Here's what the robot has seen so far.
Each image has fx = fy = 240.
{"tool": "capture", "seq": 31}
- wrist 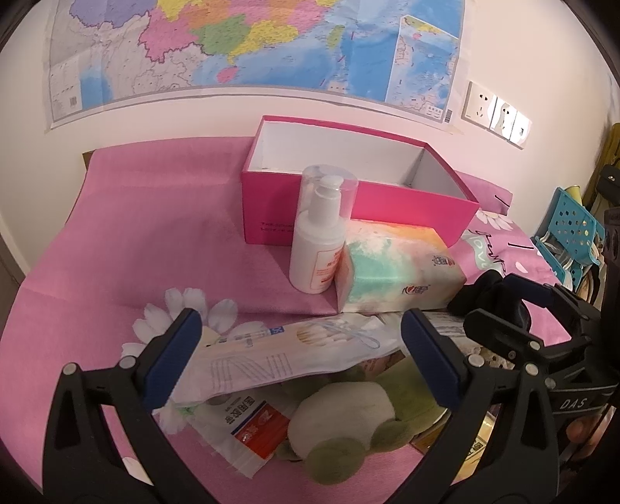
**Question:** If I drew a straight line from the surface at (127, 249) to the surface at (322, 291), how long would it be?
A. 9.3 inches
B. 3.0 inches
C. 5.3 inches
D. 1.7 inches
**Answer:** A

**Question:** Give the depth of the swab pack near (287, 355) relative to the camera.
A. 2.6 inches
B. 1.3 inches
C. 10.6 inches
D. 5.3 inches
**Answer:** D

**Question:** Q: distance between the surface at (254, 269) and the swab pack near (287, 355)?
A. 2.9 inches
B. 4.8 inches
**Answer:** B

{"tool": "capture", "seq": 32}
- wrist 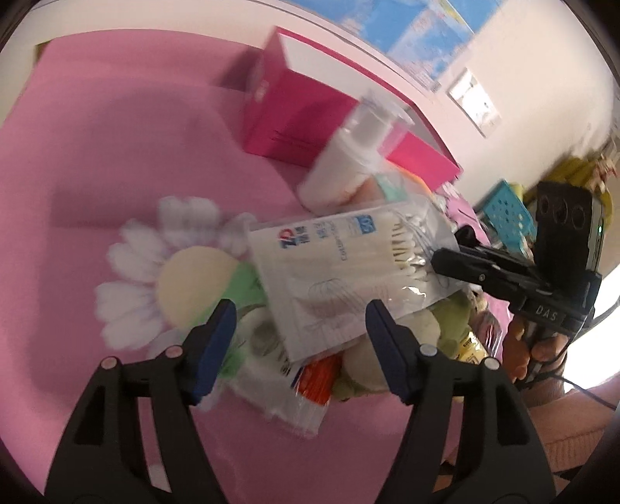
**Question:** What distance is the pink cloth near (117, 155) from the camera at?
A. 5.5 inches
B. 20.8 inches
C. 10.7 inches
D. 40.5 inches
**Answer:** A

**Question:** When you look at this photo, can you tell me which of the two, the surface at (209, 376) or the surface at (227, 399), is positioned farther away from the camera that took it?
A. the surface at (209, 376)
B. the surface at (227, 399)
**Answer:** B

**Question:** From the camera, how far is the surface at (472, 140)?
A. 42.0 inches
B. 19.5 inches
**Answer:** B

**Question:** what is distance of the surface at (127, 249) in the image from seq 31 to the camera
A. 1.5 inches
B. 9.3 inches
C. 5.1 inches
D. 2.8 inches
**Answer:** B

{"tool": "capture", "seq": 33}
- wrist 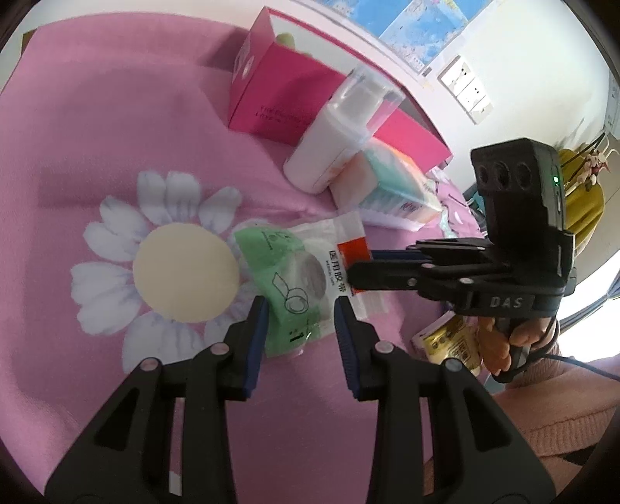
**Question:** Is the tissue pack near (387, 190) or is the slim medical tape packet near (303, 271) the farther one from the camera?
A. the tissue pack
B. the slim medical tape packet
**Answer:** A

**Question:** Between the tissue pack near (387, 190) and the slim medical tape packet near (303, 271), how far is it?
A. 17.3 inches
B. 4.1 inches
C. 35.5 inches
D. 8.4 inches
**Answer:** B

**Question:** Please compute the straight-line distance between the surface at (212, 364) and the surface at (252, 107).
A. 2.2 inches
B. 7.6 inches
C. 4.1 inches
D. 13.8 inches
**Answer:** B

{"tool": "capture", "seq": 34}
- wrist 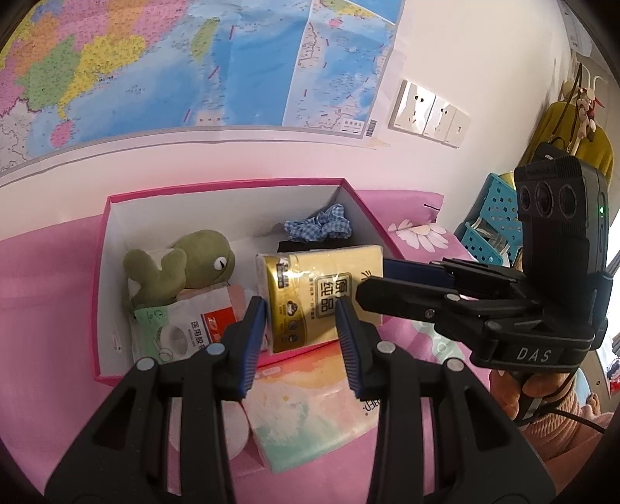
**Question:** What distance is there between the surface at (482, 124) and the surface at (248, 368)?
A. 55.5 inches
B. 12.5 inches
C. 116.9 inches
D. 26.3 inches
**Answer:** D

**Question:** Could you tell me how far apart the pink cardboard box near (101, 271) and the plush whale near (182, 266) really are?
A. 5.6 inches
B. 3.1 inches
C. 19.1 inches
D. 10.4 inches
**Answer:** B

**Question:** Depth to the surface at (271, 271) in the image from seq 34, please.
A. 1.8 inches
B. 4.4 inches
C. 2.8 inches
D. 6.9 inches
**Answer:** B

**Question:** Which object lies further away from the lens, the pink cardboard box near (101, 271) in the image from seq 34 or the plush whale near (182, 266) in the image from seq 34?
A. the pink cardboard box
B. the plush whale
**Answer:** B

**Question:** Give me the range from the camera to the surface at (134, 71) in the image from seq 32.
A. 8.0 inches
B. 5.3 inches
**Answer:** A

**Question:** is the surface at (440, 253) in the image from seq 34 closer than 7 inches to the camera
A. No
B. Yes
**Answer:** A

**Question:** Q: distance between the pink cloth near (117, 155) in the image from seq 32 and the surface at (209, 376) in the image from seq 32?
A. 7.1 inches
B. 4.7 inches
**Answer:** A

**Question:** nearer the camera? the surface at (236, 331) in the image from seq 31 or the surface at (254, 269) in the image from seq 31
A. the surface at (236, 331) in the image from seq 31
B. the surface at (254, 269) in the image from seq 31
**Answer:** A

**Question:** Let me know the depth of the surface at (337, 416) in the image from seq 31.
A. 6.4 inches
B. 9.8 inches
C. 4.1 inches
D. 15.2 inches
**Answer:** C

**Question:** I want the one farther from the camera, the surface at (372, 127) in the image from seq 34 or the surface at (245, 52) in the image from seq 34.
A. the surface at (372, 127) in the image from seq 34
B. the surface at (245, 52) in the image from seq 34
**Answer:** A

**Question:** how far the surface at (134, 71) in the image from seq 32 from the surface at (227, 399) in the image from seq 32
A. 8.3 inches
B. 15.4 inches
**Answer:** B

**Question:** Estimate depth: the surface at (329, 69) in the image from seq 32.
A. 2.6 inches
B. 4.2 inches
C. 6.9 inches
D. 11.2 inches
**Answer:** D

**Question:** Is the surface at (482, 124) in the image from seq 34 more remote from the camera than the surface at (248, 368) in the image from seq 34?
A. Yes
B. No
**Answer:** A

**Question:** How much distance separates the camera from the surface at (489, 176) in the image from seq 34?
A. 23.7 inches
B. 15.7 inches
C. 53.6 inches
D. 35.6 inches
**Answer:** A

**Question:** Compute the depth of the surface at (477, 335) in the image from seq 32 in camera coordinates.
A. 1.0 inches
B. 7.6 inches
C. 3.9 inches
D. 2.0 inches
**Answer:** B

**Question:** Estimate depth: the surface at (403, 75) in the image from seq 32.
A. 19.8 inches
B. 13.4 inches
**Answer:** B

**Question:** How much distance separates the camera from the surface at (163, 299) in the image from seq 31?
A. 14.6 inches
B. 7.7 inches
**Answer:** B

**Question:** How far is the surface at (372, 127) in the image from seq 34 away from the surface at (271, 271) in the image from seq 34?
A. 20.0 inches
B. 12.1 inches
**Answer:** B

